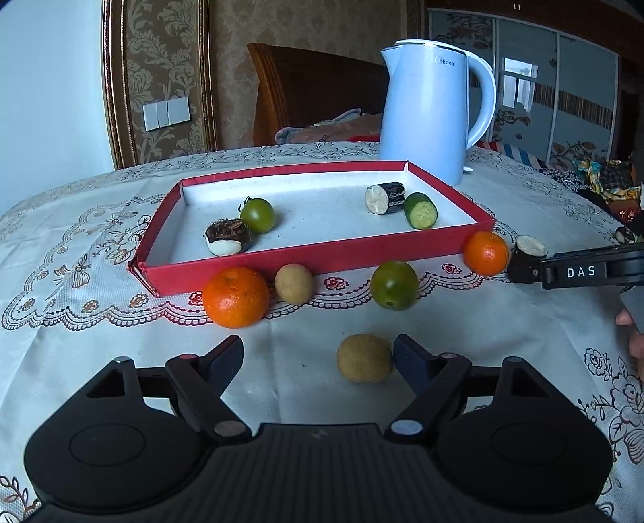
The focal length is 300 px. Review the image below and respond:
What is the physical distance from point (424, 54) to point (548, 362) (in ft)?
1.38

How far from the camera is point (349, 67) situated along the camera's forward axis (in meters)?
1.51

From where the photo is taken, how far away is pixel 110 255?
0.869ft

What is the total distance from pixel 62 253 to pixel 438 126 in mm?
549

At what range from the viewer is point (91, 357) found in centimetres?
16.0

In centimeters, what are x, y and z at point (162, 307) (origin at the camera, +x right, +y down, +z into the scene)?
(-11.9, 3.0, 20.6)

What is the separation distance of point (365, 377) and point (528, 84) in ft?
12.54

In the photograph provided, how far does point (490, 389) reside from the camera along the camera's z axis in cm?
8.6

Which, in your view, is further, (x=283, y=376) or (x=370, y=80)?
(x=370, y=80)

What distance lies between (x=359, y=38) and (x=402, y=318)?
2.13 m

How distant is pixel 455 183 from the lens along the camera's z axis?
0.45m

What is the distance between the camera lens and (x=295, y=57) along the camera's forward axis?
1.17 metres

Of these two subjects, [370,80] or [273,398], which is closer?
[273,398]

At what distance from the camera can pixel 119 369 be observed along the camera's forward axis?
0.08 m

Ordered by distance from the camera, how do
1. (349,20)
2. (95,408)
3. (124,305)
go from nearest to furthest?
(95,408) < (124,305) < (349,20)

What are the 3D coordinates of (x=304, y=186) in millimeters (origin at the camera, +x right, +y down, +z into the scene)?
(-19, -106, 384)

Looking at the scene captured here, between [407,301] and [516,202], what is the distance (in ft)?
1.14

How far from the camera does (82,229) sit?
323mm

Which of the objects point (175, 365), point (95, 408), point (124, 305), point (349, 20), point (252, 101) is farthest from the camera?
point (349, 20)

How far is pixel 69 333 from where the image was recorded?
0.17 metres

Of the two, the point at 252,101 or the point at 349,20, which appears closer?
the point at 252,101

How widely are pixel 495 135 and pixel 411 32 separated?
1.57 meters

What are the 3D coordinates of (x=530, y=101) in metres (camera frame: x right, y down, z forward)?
(2.389, -1.875, 2.393)
